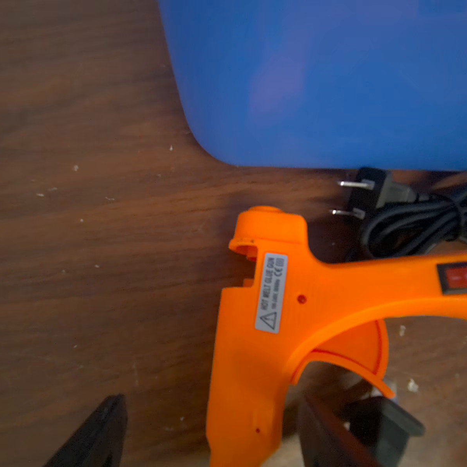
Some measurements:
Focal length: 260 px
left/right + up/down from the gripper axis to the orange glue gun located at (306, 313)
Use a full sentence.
In the gripper's own frame, pointing the fingers straight at the orange glue gun located at (306, 313) calls for a shift of 3.6 cm to the right and 2.6 cm up.
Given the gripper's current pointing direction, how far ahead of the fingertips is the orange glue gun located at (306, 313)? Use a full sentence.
The forward distance from the fingertips along the gripper's axis to the orange glue gun located at (306, 313) is 1.3 cm.
